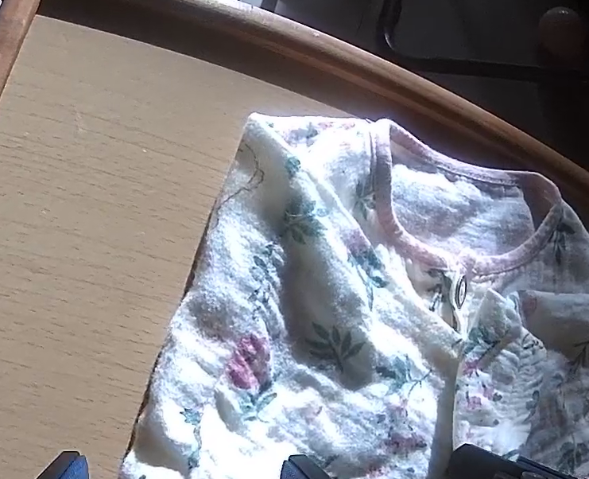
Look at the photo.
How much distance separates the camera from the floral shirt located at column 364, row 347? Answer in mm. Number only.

243

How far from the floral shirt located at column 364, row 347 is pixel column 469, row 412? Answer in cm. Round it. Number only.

6

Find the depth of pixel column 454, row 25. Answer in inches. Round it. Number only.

40

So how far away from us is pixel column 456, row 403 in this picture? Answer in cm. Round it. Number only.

26

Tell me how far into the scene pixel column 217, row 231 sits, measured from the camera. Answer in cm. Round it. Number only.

23

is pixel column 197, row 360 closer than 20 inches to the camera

yes

